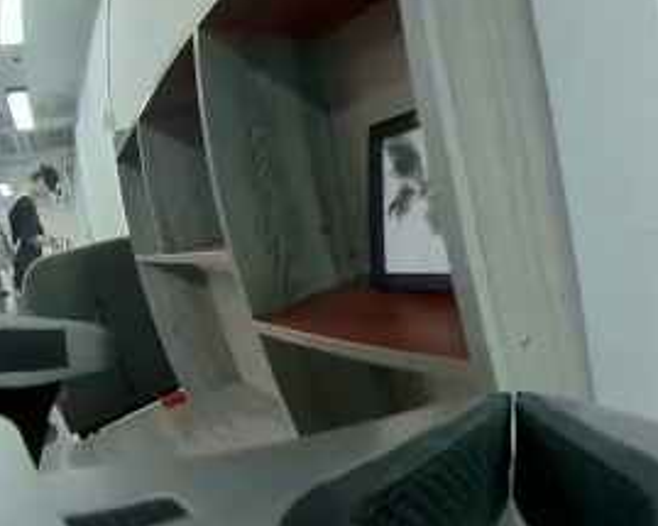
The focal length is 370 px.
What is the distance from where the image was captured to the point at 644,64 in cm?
14.5

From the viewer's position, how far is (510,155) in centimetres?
16.8

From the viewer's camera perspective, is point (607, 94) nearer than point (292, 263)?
Yes

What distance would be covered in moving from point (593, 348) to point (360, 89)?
322 mm

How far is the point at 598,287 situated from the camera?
0.213m

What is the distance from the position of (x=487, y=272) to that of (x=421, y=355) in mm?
65

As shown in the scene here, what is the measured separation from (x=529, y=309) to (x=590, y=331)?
0.104 metres

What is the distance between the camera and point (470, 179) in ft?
0.485

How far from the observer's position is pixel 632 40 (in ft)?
0.479

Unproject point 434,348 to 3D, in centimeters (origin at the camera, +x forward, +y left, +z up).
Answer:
(19.7, -5.4, -4.7)

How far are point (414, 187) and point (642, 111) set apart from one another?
18.7 centimetres

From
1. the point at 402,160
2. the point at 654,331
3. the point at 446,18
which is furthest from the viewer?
the point at 402,160

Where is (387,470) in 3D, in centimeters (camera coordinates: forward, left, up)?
(7.3, -0.9, -4.2)

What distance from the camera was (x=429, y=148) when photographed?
14.6cm

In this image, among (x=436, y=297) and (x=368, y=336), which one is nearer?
(x=368, y=336)

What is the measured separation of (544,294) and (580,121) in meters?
0.121

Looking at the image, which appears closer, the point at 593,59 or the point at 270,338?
the point at 593,59

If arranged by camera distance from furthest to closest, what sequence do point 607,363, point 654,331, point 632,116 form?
1. point 607,363
2. point 654,331
3. point 632,116

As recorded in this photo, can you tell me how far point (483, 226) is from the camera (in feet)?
0.500

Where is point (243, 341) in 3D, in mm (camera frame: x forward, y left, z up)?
(852, 184, -163)

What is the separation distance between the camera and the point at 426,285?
0.293m

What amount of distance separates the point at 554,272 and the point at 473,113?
0.115 metres

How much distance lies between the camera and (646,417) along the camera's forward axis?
20.9 cm
